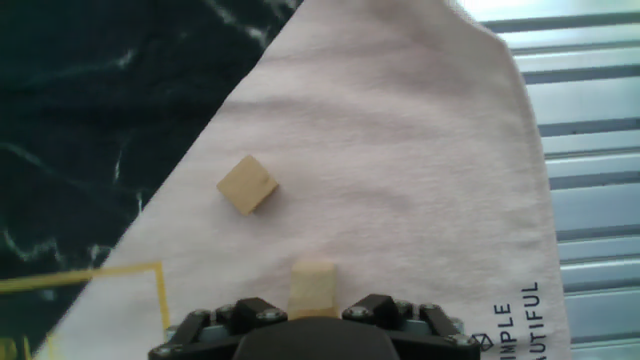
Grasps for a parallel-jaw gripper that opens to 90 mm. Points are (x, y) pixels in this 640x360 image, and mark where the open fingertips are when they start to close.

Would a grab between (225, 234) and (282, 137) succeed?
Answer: Yes

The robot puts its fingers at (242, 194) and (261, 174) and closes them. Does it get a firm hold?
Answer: No

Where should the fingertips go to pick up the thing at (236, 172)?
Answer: [[225, 210], [278, 157]]

